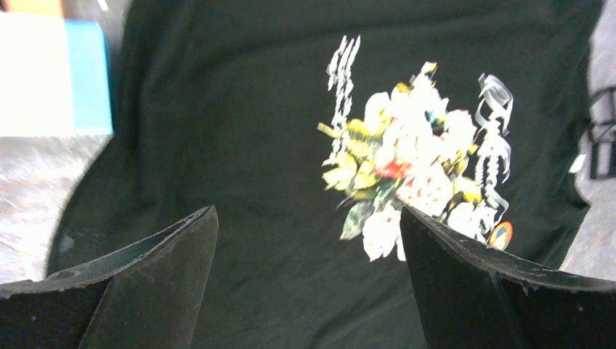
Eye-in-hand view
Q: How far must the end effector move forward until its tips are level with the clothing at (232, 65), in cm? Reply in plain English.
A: The clothing at (232, 65) is 14.1 centimeters ahead.
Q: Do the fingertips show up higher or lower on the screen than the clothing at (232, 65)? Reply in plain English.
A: The fingertips are lower in the image.
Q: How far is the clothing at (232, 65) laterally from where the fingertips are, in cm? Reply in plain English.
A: About 6.0 centimeters to the left.
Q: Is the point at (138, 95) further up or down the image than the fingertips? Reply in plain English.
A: The point at (138, 95) is further up in the image.
